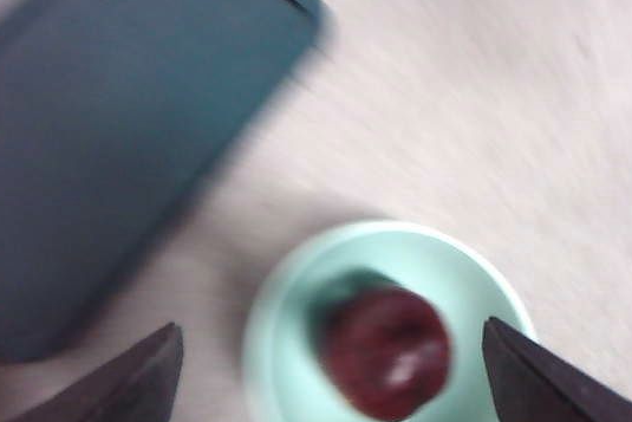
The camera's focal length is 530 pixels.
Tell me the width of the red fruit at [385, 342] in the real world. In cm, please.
about 5.4 cm
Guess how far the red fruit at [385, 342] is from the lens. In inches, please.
about 8.9 in
